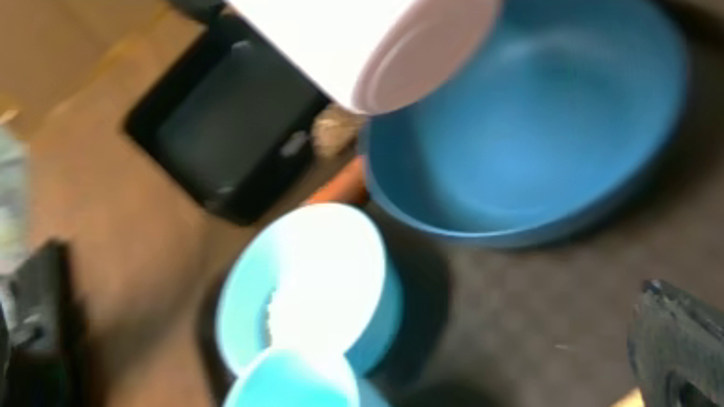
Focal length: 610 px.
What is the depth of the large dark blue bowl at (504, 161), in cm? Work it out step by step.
Real span ≈ 19.3 cm
Edge pixels: (423, 229), (658, 10)
Span in pixels = √((658 − 423)² + (229 − 10)²) = 321 px
Depth = focal length × real span / span in pixels = 610 × 19.3 / 321 = 36.7 cm
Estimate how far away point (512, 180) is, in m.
0.39
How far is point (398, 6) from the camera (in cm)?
16.3
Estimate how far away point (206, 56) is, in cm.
73.1
